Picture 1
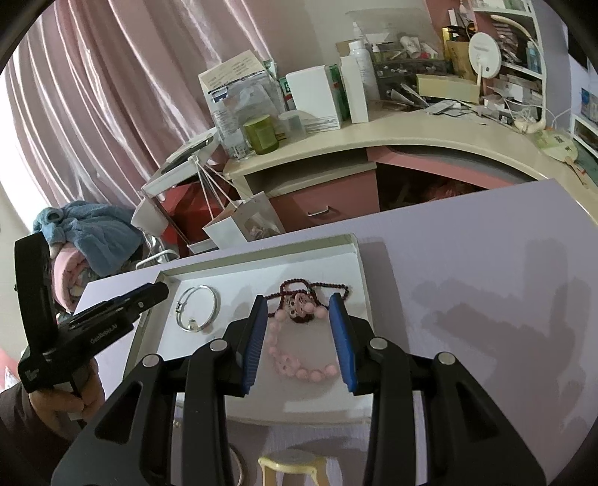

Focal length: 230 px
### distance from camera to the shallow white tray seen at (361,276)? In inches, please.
Around 9.1 in.

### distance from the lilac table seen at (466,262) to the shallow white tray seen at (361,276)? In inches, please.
Around 4.8 in.

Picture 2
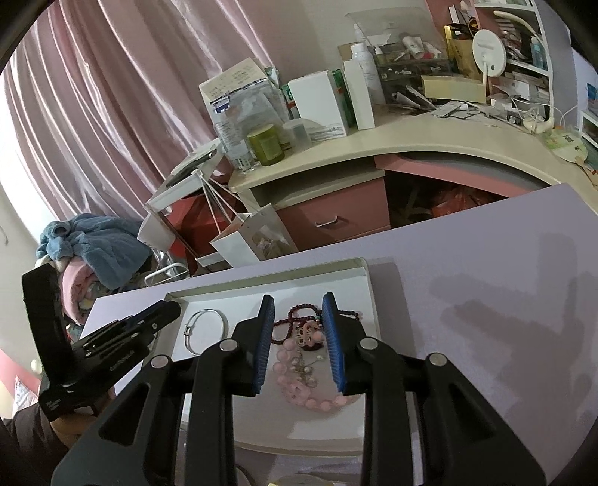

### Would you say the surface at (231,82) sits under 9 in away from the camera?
No.

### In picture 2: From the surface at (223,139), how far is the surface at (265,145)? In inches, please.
Around 4.2 in.

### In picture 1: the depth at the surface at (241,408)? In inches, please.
Around 6.8 in.

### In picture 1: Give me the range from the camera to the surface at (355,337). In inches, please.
Around 3.2 in.

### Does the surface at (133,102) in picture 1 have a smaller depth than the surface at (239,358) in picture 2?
No.

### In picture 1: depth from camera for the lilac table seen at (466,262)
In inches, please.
Around 7.9 in.

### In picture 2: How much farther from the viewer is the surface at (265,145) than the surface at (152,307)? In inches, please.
Around 13.7 in.

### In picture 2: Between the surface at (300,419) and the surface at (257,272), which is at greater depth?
The surface at (257,272).

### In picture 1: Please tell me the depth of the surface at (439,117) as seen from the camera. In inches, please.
Around 19.2 in.

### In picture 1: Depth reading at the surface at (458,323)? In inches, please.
Around 6.5 in.

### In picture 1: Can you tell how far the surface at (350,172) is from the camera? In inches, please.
Around 23.4 in.

